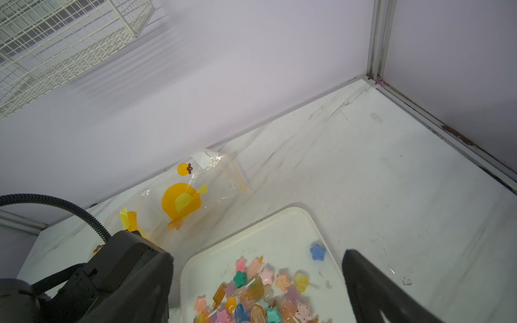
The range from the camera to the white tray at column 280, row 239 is 0.329 metres.
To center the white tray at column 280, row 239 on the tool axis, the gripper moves 0.046 metres to the right and 0.184 metres down.
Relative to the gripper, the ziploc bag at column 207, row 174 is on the left.
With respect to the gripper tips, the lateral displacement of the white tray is 0.046 metres to the right.
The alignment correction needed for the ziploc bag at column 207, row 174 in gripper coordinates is 0.117 metres to the left and 0.142 metres down.
